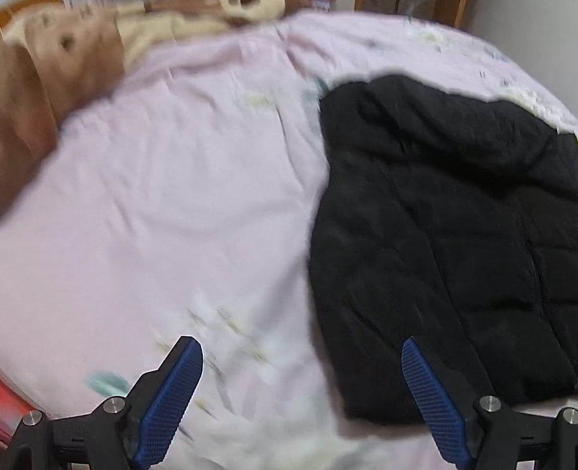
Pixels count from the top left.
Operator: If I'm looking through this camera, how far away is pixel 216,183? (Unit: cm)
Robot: The camera is 41 centimeters from pixel 216,183.
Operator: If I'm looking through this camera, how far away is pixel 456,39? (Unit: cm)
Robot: The camera is 99 centimeters from pixel 456,39.
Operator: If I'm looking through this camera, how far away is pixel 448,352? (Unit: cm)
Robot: The camera is 23 centimeters from pixel 448,352.
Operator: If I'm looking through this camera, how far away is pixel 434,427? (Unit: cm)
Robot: The camera is 7 centimeters from pixel 434,427.
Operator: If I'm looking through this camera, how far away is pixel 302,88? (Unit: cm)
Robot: The camera is 55 centimeters from pixel 302,88.
